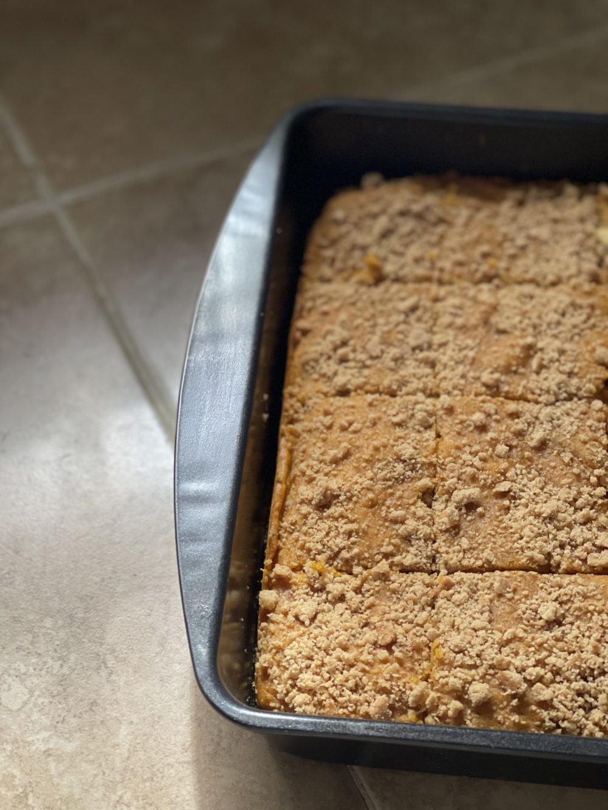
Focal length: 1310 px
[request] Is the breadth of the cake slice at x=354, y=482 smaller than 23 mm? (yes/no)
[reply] no
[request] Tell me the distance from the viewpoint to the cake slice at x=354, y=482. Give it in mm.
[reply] around 409 mm
